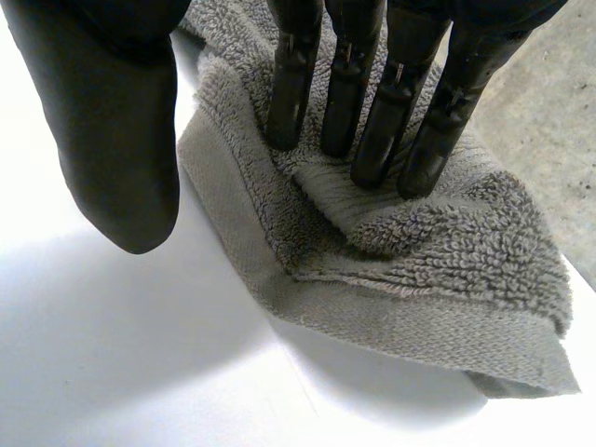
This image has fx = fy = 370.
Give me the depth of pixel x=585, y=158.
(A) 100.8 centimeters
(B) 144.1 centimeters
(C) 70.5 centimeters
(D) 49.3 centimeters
D
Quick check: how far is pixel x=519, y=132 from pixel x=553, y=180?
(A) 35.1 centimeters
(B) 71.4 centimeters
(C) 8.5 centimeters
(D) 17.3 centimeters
C
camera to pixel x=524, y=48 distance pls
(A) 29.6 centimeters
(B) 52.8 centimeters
B
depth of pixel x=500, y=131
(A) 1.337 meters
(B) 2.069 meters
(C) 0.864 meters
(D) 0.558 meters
D
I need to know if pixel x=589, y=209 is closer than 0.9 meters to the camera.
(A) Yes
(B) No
A
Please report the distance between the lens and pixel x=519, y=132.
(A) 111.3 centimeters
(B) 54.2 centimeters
B
